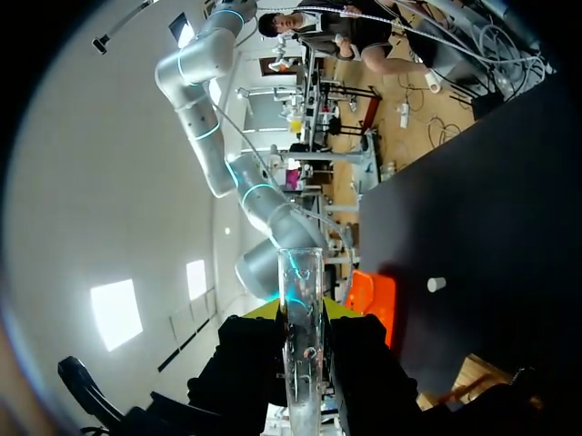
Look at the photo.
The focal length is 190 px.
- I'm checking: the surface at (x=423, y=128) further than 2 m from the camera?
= No
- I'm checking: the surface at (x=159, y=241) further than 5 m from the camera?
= No
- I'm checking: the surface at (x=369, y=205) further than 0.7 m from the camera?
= No
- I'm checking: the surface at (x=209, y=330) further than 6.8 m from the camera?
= No
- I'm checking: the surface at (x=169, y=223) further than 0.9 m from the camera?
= Yes
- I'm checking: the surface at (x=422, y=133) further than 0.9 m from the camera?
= Yes
